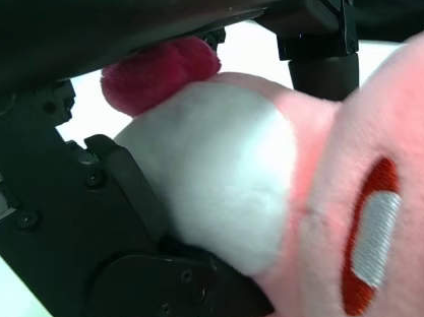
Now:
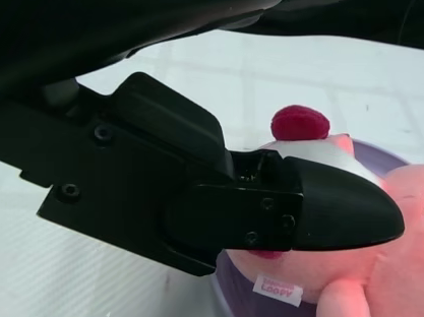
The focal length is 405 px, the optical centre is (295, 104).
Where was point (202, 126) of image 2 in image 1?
on the gripper
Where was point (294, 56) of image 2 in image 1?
hidden
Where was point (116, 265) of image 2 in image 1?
hidden
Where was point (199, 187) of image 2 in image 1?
on the gripper
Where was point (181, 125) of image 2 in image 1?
on the gripper
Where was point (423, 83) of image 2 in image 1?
out of view
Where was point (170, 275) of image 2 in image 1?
out of view
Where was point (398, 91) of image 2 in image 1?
out of view
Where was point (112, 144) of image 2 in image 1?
on the gripper
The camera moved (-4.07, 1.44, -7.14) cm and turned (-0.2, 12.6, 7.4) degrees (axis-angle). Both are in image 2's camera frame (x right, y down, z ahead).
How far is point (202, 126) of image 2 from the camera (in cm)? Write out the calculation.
Same point in image 1: it moves with the camera, so can't triangulate
Estimated depth ≈ 10.4 cm
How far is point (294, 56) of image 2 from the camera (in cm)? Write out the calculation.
Same point in image 1: hidden, so can't triangulate
Estimated depth ≈ 48.9 cm
